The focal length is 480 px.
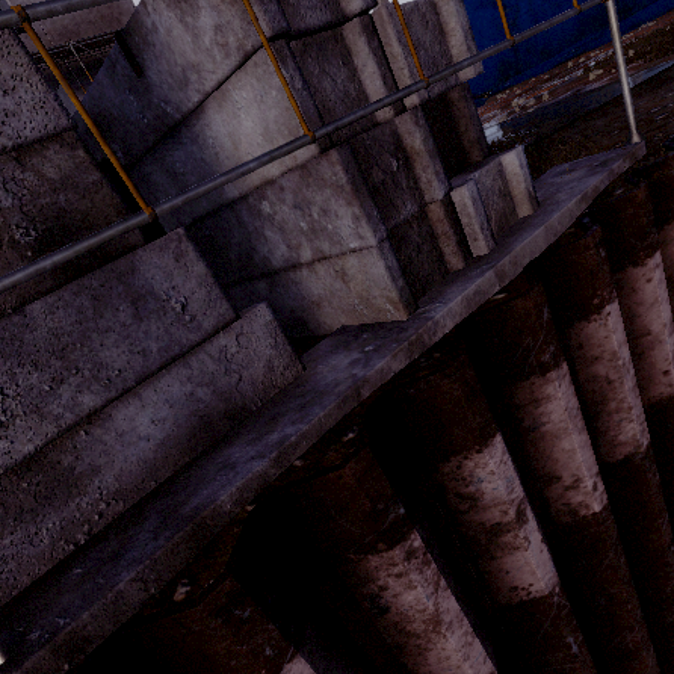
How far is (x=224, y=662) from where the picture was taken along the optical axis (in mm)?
1217

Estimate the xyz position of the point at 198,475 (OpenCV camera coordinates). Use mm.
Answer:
(-469, 486, 1688)

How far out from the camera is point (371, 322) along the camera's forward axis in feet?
7.38

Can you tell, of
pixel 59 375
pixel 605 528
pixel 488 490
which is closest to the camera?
pixel 59 375

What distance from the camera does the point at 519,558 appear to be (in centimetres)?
188

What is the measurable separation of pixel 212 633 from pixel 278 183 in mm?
1687

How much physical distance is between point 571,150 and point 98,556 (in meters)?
3.85

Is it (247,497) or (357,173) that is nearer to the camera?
(247,497)

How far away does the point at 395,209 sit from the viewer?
2106 mm

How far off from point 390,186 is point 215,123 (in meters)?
0.79

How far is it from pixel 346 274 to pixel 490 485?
1.08 metres

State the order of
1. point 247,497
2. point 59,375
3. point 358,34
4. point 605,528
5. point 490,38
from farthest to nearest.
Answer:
1. point 490,38
2. point 605,528
3. point 358,34
4. point 59,375
5. point 247,497

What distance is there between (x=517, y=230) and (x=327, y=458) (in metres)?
1.62

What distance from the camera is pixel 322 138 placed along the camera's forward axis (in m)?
1.93

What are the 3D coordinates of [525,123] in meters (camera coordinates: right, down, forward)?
(2.45, -2.72, 6.31)

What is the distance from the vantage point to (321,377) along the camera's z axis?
6.41ft

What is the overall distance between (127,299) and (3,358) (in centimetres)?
39

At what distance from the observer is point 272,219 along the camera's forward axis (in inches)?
91.5

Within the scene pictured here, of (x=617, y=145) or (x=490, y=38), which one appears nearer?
(x=617, y=145)

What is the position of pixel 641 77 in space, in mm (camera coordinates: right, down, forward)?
(3182, -2666, 5017)

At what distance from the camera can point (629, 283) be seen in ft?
7.94

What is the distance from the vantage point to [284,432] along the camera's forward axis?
1.66 m

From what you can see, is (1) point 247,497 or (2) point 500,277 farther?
(2) point 500,277
